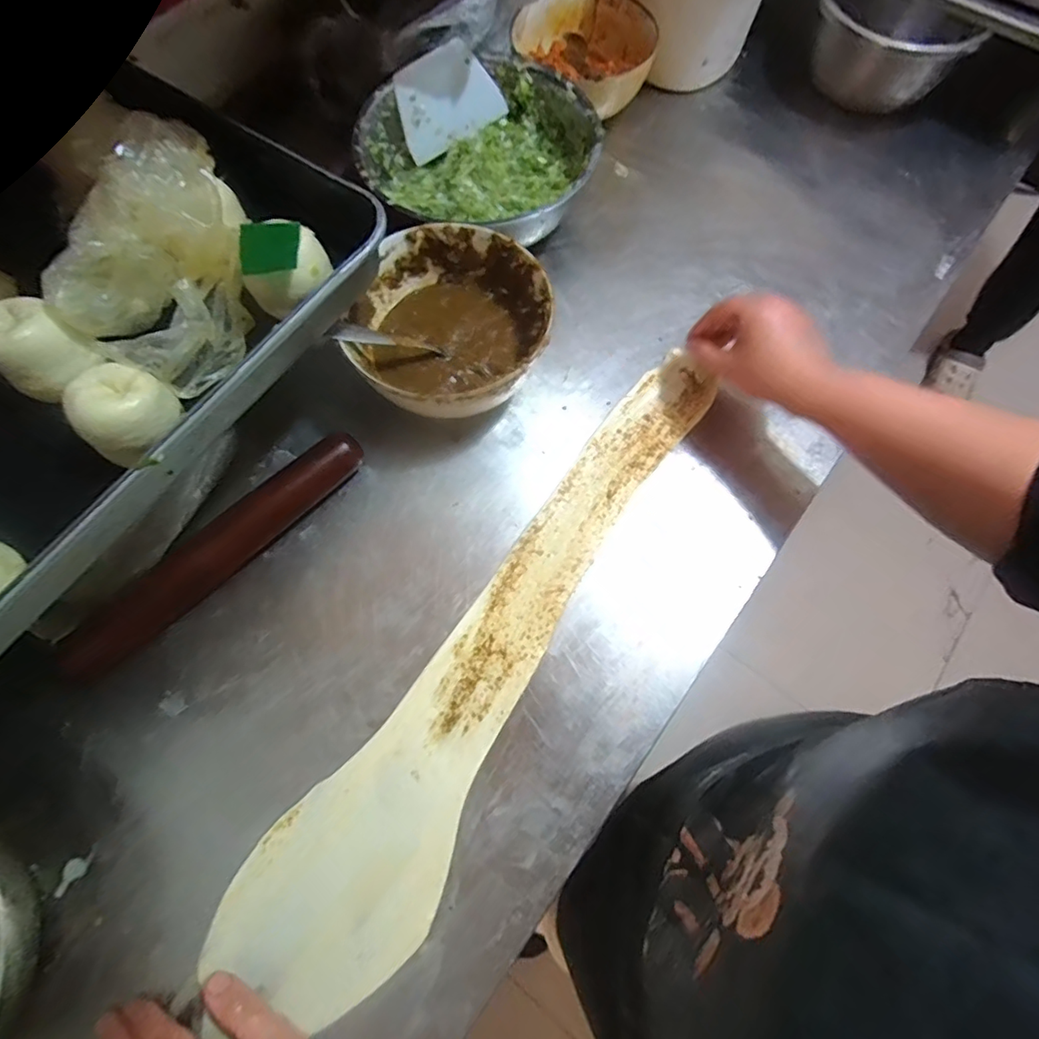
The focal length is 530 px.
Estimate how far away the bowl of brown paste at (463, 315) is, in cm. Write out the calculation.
Edge pixels: (349, 321), (553, 321)
Actual size ≈ 18.3 cm
Size in the image = 553 − 349 = 204 px
Distance = focal length × actual size ÷ size in the image = 530 × 18.3 ÷ 204 = 47.5 cm
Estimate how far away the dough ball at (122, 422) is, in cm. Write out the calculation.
Edge pixels: (81, 373), (156, 445)
Actual size ≈ 6.6 cm
Size in the image = √((156 − 81)² + (445 − 373)²) = 104 px
Distance = focal length × actual size ÷ size in the image = 530 × 6.6 ÷ 104 = 33.6 cm
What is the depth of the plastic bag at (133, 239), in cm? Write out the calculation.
Edge pixels: (178, 123), (180, 399)
Actual size ≈ 19.0 cm
Size in the image = √((180 − 178)² + (399 − 123)²) = 276 px
Distance = focal length × actual size ÷ size in the image = 530 × 19.0 ÷ 276 = 36.5 cm
